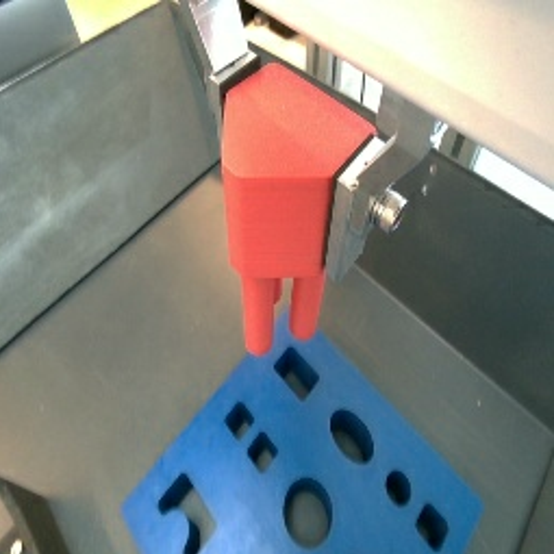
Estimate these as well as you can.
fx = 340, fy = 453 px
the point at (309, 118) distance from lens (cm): 12.2
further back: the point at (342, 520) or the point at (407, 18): point at (342, 520)
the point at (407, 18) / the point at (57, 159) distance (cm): 50.9
